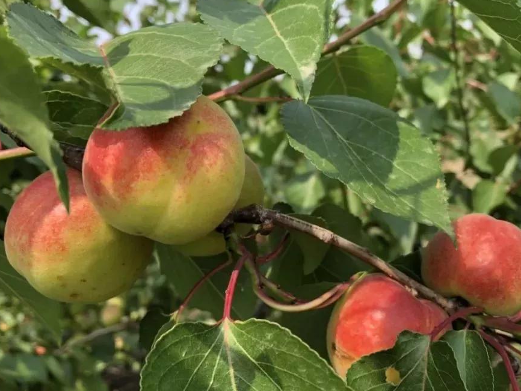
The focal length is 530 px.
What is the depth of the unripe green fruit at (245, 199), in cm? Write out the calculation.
Endpoints: (256, 165), (186, 256)
Actual size ≈ 4.2 cm
Apparent size = √((256 − 186)² + (256 − 165)²) = 115 px
Depth = focal length × actual size ÷ apparent size = 530 × 4.2 ÷ 115 = 19.4 cm
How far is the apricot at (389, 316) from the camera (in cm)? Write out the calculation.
Endpoints: (331, 365), (440, 307)
Actual size ≈ 4.1 cm
Apparent size = √((440 − 331)² + (365 − 307)²) = 123 px
Depth = focal length × actual size ÷ apparent size = 530 × 4.1 ÷ 123 = 17.7 cm
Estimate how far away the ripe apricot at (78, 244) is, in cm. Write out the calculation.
Endpoints: (20, 192), (125, 290)
Actual size ≈ 4.6 cm
Apparent size = √((125 − 20)² + (290 − 192)²) = 144 px
Depth = focal length × actual size ÷ apparent size = 530 × 4.6 ÷ 144 = 16.9 cm
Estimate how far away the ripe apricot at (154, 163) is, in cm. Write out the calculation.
Endpoints: (82, 170), (245, 170)
Actual size ≈ 4.5 cm
Apparent size = 245 − 82 = 163 px
Depth = focal length × actual size ÷ apparent size = 530 × 4.5 ÷ 163 = 14.6 cm
